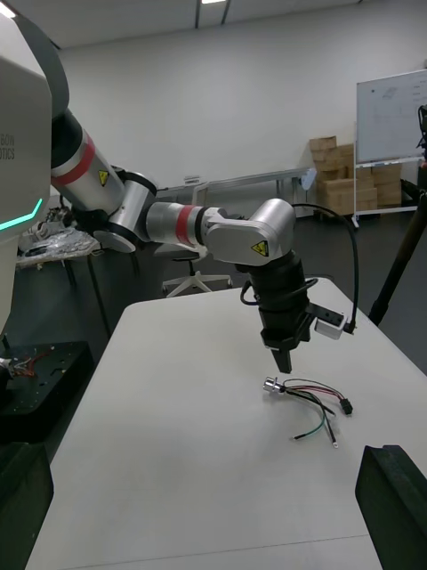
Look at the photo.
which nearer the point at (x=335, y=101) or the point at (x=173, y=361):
the point at (x=173, y=361)
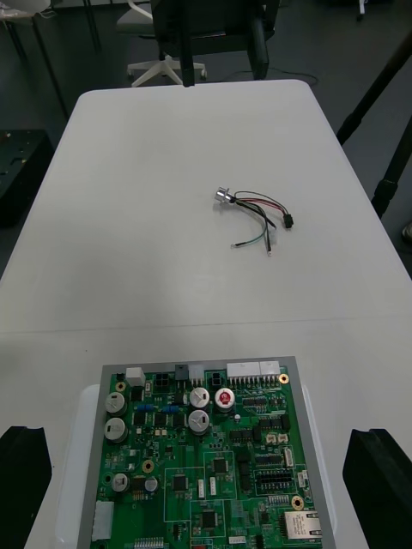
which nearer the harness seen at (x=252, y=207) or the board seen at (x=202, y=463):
the board
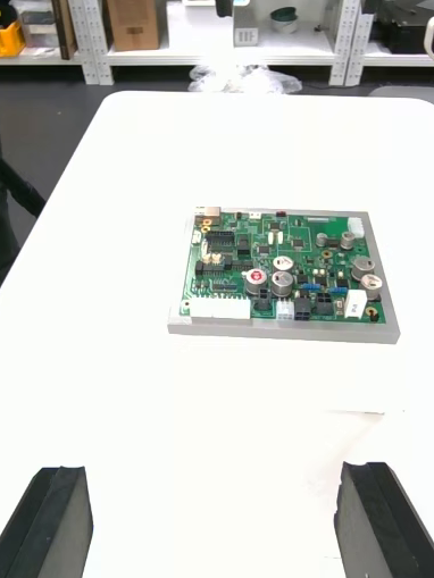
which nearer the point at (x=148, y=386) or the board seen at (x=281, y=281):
the board seen at (x=281, y=281)
